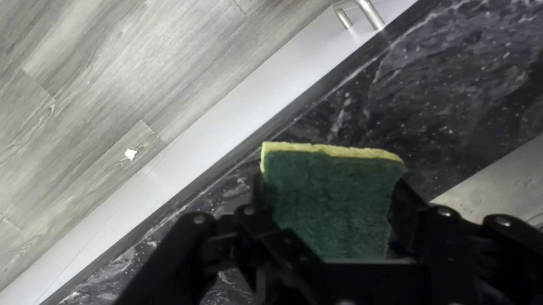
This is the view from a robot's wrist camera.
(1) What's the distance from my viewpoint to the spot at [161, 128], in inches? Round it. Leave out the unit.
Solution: 45
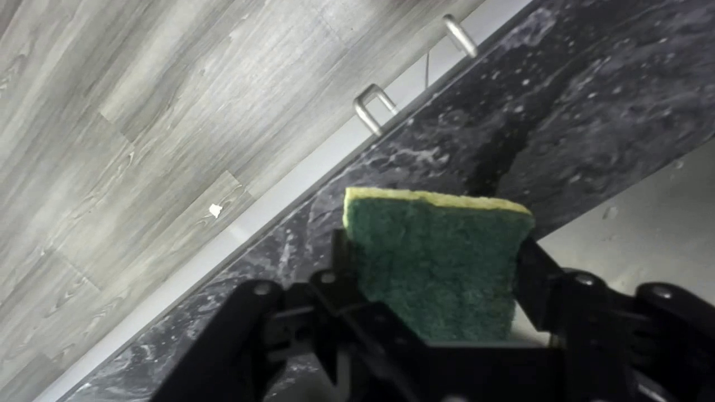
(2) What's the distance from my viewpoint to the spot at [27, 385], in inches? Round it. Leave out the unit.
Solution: 74
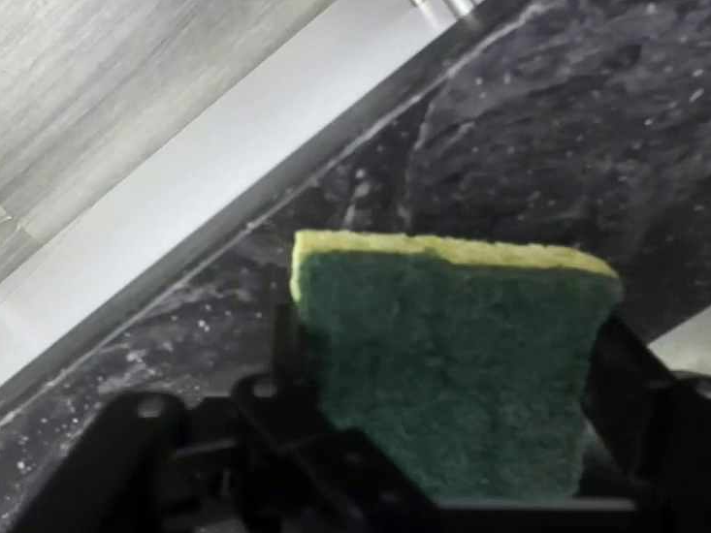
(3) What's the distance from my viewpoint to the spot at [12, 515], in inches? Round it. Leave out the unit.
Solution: 8
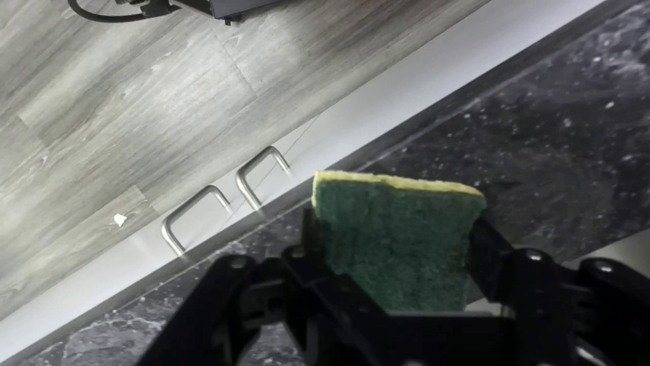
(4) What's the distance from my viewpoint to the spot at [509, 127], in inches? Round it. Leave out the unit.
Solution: 6
